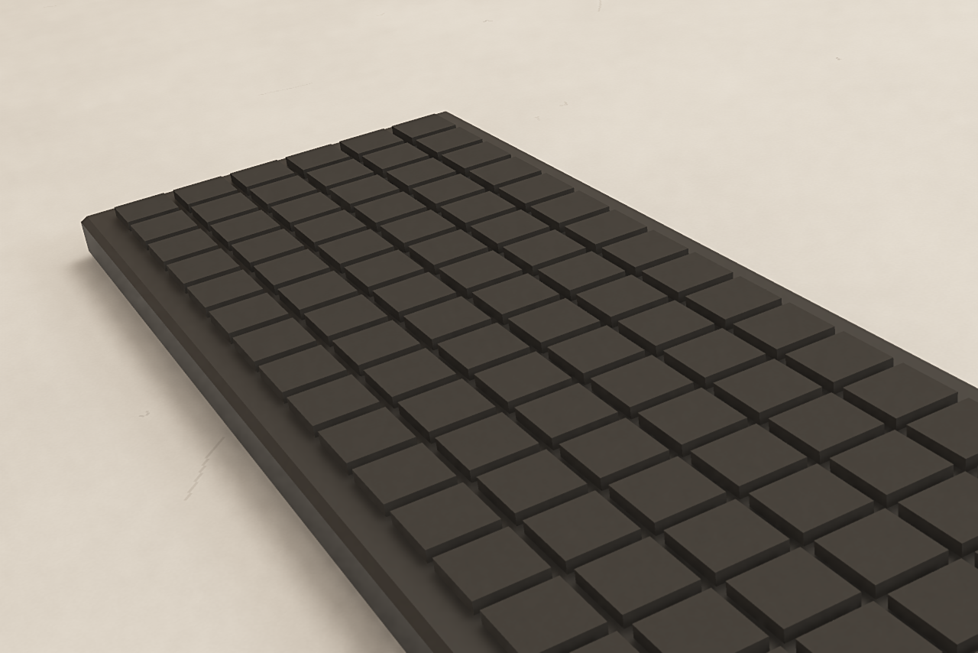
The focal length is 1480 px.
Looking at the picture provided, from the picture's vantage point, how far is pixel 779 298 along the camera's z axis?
345 millimetres

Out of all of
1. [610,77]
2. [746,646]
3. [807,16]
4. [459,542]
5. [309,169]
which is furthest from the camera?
[807,16]

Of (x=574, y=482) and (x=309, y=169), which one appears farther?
(x=309, y=169)

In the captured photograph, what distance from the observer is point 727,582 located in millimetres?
254

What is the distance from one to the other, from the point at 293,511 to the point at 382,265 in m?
0.090

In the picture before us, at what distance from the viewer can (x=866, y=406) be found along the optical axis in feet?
0.985

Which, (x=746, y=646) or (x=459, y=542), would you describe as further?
(x=459, y=542)

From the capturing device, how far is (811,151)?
1.540 ft

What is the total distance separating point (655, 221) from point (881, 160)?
3.74 inches

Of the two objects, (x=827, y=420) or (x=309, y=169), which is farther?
(x=309, y=169)

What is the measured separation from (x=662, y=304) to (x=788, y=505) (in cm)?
9.2

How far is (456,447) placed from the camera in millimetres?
304

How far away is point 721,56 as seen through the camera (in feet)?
1.859

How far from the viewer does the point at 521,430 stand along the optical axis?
307mm

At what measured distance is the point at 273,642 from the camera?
0.282 meters

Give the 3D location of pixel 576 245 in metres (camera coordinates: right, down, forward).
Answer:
(0.023, -0.021, 0.387)

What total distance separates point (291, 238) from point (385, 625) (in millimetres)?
163

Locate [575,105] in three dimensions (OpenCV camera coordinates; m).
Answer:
(0.032, -0.080, 0.539)

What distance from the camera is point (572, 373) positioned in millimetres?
330

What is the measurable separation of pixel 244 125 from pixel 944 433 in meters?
0.350

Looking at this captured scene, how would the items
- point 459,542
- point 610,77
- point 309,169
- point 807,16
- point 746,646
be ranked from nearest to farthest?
1. point 746,646
2. point 459,542
3. point 309,169
4. point 610,77
5. point 807,16

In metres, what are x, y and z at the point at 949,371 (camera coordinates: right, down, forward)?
(0.105, 0.010, 0.339)

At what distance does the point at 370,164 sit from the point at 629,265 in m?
0.122
